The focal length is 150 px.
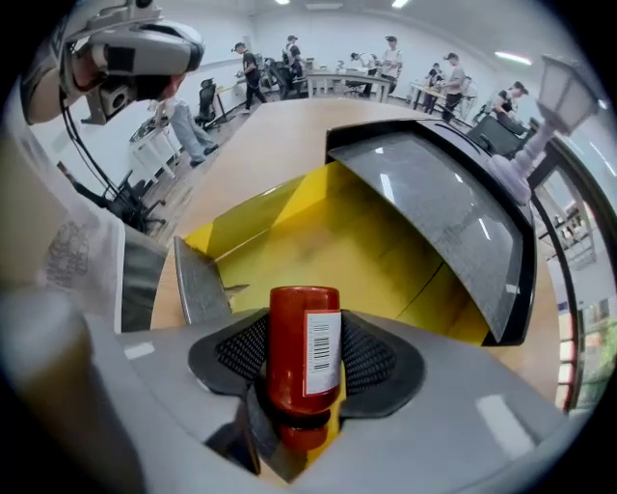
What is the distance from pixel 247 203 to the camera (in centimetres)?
12.1

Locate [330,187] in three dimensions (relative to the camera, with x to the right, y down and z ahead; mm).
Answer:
(25, -63, 162)

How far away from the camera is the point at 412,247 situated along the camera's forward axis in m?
0.133

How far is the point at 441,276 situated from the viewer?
4.59 inches

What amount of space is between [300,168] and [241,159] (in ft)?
0.413

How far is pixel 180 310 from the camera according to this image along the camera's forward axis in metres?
0.123

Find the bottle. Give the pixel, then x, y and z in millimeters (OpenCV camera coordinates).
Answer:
[303,352], at (-3, 61, 69)

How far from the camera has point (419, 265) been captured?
124 millimetres

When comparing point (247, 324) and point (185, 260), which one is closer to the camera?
point (247, 324)

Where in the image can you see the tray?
(435, 212)

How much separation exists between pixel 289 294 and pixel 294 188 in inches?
3.97

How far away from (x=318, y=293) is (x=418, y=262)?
0.114m

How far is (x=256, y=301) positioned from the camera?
125 millimetres

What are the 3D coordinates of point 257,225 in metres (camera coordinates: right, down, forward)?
(-0.052, -0.017, 0.145)

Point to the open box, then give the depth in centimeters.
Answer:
(317, 237), 14.7 centimeters

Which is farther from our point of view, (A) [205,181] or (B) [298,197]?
(A) [205,181]

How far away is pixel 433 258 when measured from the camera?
126 millimetres

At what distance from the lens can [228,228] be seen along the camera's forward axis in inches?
5.00

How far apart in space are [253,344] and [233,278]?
3.22 inches

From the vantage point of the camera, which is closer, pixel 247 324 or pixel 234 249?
pixel 247 324
